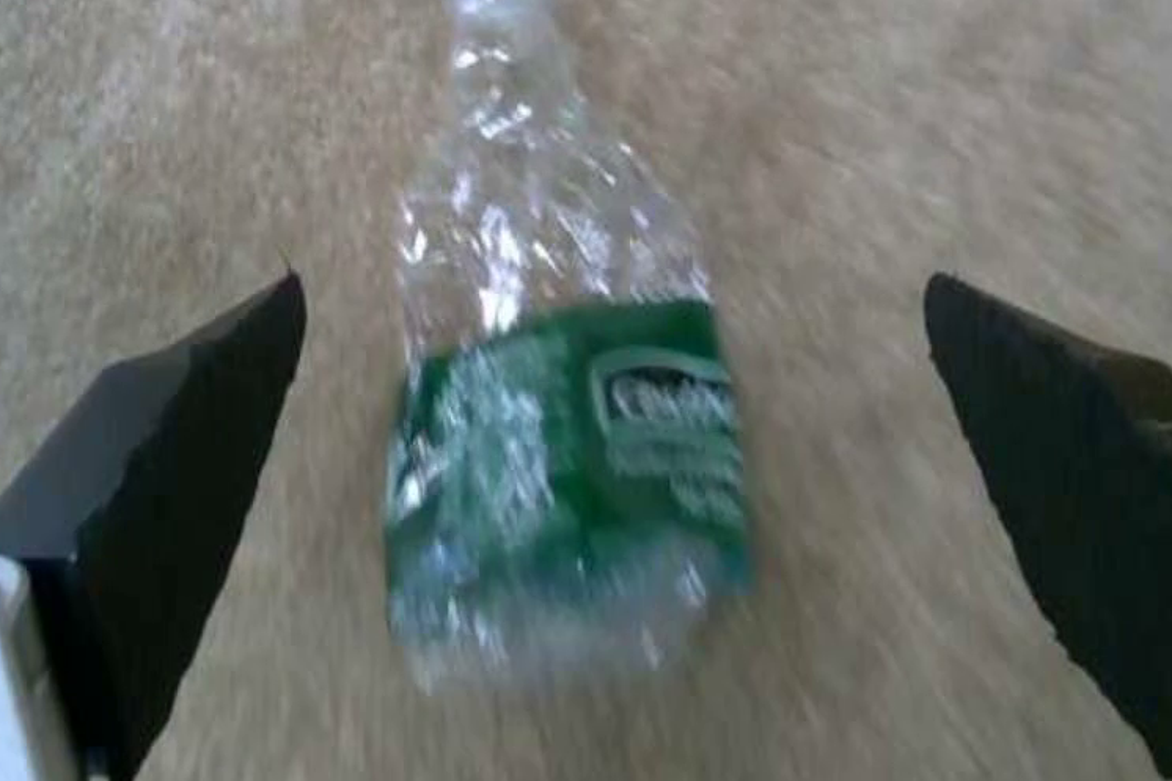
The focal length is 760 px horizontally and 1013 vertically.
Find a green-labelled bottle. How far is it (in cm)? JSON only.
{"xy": [571, 418], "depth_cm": 18.6}
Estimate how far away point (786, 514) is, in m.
0.196
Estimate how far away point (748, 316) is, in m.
0.216
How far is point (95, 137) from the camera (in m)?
0.279
